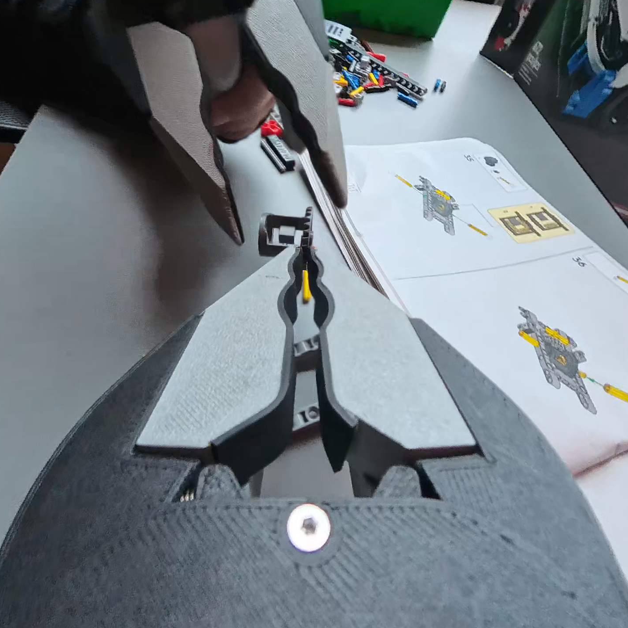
From the camera's viewpoint, the closer of the spot at pixel column 287, row 227 and the open instruction booklet at column 478, row 273 is the spot at pixel column 287, row 227.
Of the two, the spot at pixel column 458, row 414 and the spot at pixel column 478, row 117, the farther is the spot at pixel column 478, row 117.
Of the spot at pixel column 317, row 254 and the spot at pixel column 475, row 435, the camera is closer to the spot at pixel column 475, row 435.
The camera is separated from the spot at pixel column 339, row 494 by 16.1 centimeters.
The spot at pixel column 67, row 344 appears at a camera distance of 17.4 centimeters.
The actual distance between the spot at pixel column 287, row 227 and the open instruction booklet at column 478, row 273 is close to 14.7 centimeters.
